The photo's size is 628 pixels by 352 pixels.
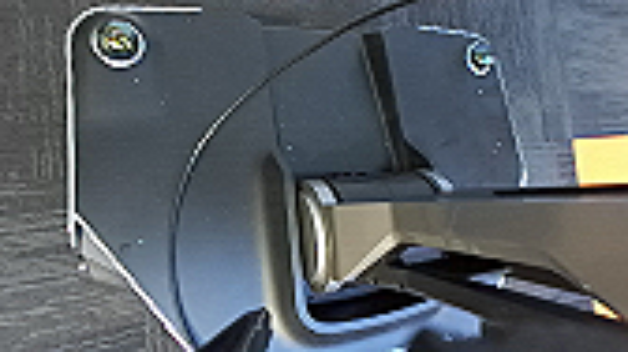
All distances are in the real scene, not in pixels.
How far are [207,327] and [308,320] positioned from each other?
0.11m

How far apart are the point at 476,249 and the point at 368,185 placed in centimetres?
18.6

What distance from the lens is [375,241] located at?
10.74 inches

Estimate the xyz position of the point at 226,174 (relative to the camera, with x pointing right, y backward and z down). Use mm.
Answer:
(-99, -398, -14)

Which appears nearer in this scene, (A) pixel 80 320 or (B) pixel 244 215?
(B) pixel 244 215

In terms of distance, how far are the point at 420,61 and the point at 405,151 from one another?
15.9cm

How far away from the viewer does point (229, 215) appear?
390 millimetres

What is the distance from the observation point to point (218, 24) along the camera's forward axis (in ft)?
1.42

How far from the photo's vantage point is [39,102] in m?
0.57

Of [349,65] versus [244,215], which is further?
[349,65]

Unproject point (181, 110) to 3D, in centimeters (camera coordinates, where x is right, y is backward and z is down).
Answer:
(-15.1, -39.6, -8.9)

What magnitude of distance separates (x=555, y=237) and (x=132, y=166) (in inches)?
14.79

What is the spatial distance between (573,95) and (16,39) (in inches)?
56.87

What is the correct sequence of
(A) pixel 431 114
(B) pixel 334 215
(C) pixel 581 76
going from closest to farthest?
(B) pixel 334 215 → (A) pixel 431 114 → (C) pixel 581 76

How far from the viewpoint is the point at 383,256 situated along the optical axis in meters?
0.28

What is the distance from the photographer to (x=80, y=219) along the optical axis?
1.115 ft

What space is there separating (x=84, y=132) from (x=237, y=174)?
0.547 feet

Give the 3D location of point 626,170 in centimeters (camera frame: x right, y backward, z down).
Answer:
(106.3, -111.9, -5.1)

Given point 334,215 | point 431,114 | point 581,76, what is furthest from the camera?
point 581,76

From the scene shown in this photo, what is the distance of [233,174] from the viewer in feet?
1.31

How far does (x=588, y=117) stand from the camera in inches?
43.10

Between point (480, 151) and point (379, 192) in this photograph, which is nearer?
point (379, 192)

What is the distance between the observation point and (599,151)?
3.546 feet
